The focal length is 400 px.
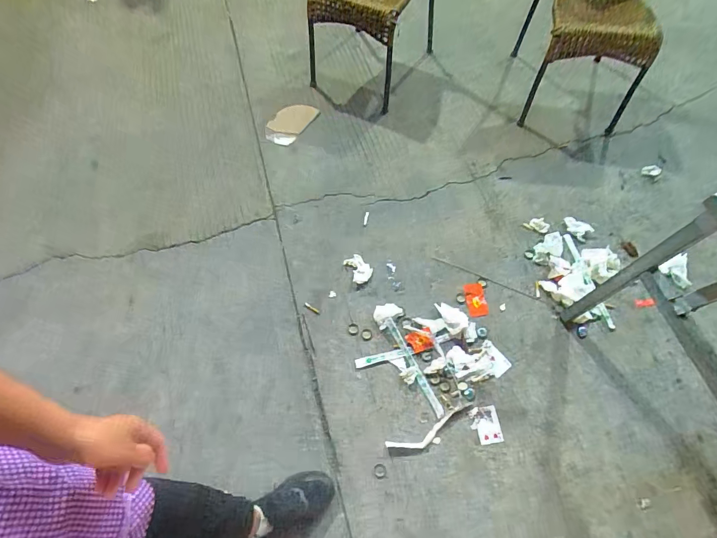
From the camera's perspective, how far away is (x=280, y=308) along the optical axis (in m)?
1.170

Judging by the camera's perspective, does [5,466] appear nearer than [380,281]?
Yes

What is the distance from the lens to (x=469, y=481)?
96.9 cm

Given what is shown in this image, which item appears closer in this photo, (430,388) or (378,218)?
(430,388)

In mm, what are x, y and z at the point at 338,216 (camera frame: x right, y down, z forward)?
(-63, -167, 1273)

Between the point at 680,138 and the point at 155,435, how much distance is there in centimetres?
180.0

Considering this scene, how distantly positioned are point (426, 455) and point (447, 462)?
5.2 centimetres

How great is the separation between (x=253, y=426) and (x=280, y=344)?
0.219 meters

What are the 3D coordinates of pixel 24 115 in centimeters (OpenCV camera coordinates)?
(-124.3, -57.2, 149.2)

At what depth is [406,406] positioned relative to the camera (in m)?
1.037

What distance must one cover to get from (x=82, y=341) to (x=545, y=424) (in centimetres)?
127.8

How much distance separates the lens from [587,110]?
151.2cm

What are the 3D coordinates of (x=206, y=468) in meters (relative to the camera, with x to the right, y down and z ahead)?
(-0.369, 0.484, 0.970)

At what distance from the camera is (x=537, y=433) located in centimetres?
101.3

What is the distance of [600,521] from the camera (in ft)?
3.081

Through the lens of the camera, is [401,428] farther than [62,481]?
Yes

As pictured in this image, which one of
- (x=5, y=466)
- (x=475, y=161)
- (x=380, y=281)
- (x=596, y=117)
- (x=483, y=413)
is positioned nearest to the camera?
(x=5, y=466)

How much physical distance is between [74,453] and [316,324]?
761 mm

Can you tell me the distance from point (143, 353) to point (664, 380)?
4.635 ft

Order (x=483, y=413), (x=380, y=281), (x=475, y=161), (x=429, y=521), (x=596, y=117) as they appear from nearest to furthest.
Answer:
(x=429, y=521)
(x=483, y=413)
(x=380, y=281)
(x=475, y=161)
(x=596, y=117)

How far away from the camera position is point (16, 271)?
1.241m

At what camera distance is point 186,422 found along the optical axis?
1022 mm

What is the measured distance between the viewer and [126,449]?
423mm
